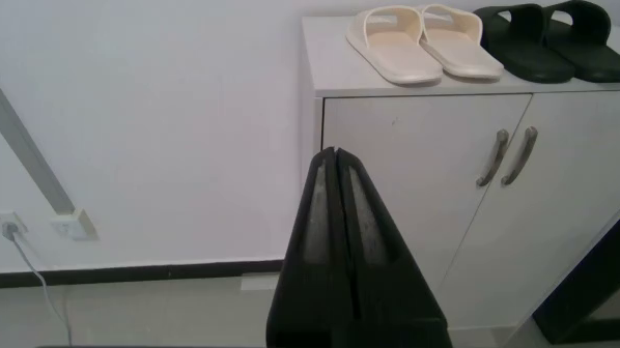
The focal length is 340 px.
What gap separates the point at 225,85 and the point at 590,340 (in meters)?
1.221

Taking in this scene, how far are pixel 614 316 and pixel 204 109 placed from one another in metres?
1.161

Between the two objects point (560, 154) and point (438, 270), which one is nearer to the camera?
point (560, 154)

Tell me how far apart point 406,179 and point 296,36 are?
0.344 meters

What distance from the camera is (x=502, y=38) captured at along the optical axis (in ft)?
1.574

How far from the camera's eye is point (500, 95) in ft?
1.360

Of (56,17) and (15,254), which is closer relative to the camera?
(56,17)

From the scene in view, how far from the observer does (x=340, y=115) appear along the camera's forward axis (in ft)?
1.312

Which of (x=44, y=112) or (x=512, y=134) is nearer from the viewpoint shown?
(x=512, y=134)

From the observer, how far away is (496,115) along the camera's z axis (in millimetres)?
431

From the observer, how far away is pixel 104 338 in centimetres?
93.4

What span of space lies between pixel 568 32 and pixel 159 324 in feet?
3.765

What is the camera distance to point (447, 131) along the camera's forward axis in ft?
1.437

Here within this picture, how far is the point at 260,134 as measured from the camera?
75.8cm

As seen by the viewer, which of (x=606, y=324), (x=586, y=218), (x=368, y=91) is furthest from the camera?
(x=606, y=324)

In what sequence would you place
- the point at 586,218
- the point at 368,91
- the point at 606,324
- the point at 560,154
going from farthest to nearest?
1. the point at 606,324
2. the point at 586,218
3. the point at 560,154
4. the point at 368,91

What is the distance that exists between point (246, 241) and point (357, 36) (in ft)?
2.321

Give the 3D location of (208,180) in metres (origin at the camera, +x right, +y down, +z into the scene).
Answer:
(-0.250, 0.017, 0.831)

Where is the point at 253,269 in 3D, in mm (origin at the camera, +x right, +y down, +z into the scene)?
(-180, 306, 1071)

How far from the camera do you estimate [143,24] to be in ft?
1.942

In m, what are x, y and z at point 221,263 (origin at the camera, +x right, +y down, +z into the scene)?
(-0.273, 0.276, 1.033)

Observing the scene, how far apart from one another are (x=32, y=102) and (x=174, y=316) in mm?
670

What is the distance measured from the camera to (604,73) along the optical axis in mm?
406
